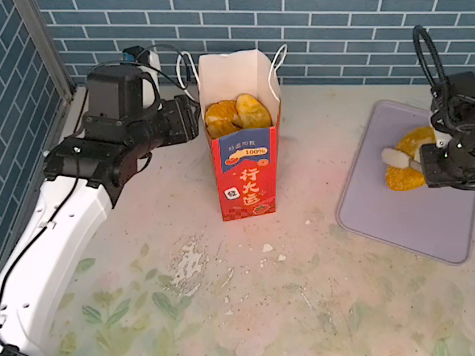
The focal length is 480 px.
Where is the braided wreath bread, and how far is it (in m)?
(219, 123), 0.965 m
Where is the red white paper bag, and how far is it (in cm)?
(238, 94), 102.5 cm
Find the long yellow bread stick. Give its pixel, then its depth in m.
(249, 113), 0.987 m
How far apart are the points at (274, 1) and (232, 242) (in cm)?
53.8
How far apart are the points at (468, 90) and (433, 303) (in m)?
0.431
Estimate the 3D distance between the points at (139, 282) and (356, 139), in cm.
56.2
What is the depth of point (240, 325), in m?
0.863
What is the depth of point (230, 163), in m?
0.849
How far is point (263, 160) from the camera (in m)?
0.874
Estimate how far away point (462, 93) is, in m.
0.673
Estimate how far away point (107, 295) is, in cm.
90.4
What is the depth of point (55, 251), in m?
0.464
